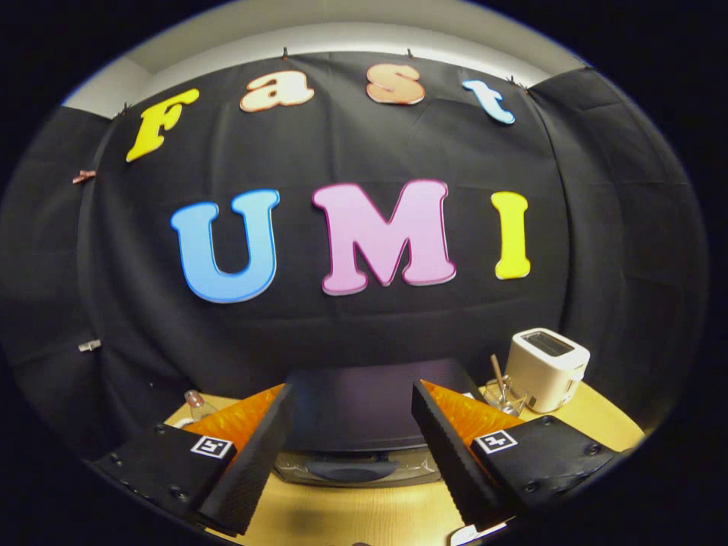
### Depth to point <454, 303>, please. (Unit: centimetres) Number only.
66.6

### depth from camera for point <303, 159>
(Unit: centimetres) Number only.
59.5

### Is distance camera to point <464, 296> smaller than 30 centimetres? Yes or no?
No.

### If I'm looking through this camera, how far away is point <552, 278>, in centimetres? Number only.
70.8

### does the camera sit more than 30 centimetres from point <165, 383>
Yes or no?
Yes.

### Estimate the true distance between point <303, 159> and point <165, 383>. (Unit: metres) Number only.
0.965

